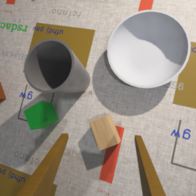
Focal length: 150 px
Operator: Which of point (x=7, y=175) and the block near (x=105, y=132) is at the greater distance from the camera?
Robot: point (x=7, y=175)
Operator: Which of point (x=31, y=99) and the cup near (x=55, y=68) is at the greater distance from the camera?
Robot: point (x=31, y=99)
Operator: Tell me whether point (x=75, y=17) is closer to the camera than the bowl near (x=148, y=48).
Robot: No
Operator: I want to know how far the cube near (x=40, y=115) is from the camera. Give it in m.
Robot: 0.242
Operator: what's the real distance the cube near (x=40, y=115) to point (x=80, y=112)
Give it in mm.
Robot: 61
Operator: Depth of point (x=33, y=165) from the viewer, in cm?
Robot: 27.4
